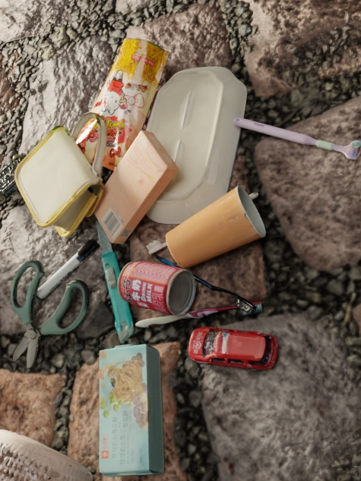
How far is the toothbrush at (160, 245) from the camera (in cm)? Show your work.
Opposite edges: (147, 244), (263, 224)
Actual span across the view ≈ 17.1 cm
Span in pixels = √((263 - 147)² + (244 - 224)²) = 118 px
Focal length ≈ 700 px
Depth = focal length · actual span / span in pixels = 700 · 17.1 / 118 = 101.4 cm
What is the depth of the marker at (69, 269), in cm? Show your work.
Opposite edges: (37, 297), (96, 240)
Actual span across the view ≈ 12.8 cm
Span in pixels = √((96 - 37)² + (297 - 240)²) = 82 px
Depth = focal length · actual span / span in pixels = 700 · 12.8 / 82 = 109.3 cm
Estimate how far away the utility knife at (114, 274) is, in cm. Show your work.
Opposite edges: (99, 222), (122, 343)
Actual span across the view ≈ 18.8 cm
Span in pixels = √((122 - 99)² + (343 - 222)²) = 123 px
Depth = focal length · actual span / span in pixels = 700 · 18.8 / 123 = 107.0 cm
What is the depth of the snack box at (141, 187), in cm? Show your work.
Opposite edges: (162, 146), (101, 229)
Actual span across the view ≈ 15.4 cm
Span in pixels = √((162 - 101)² + (229 - 146)²) = 103 px
Depth = focal length · actual span / span in pixels = 700 · 15.4 / 103 = 104.7 cm
